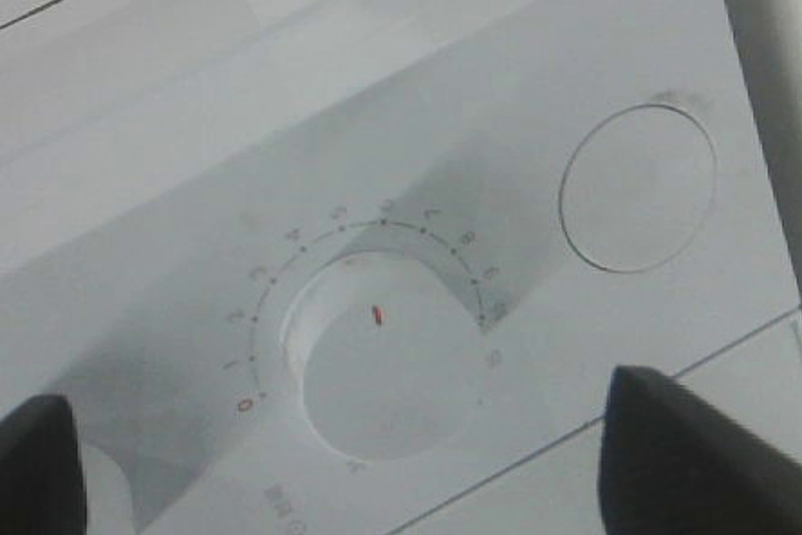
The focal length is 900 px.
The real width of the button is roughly 3 centimeters.
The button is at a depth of 18 centimeters.
